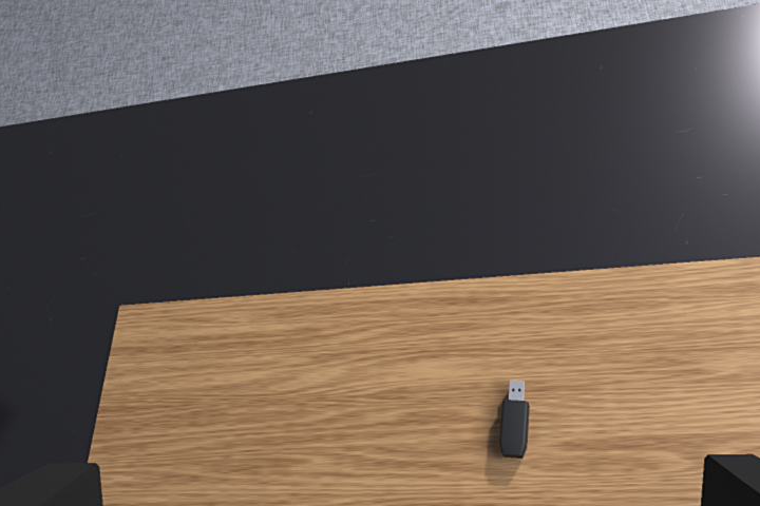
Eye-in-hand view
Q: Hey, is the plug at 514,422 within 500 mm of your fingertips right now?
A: yep
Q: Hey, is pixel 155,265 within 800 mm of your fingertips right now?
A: yep
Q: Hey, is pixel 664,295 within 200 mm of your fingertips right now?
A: nope
